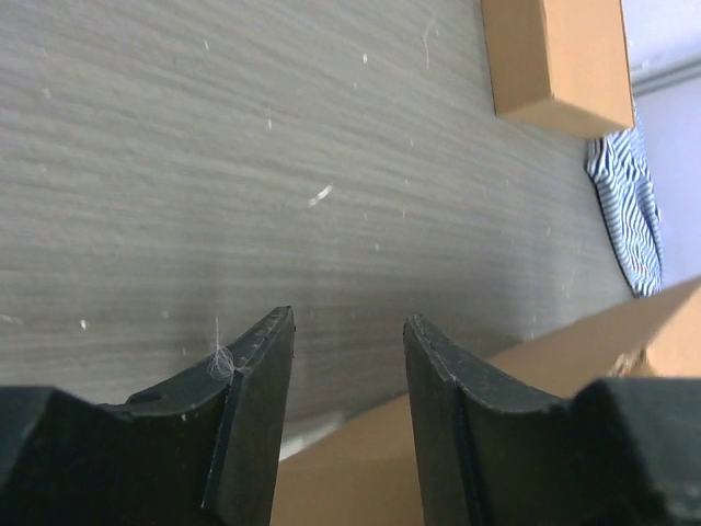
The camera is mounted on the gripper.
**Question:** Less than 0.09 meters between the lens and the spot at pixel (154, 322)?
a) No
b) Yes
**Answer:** a)

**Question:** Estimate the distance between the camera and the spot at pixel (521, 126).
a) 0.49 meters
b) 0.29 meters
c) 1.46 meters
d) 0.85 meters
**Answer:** a)

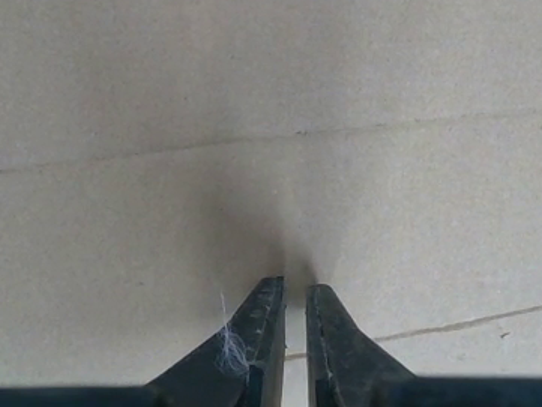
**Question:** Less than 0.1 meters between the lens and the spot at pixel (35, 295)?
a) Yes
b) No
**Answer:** b)

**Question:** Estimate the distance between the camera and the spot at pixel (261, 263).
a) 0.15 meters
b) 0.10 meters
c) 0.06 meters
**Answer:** a)

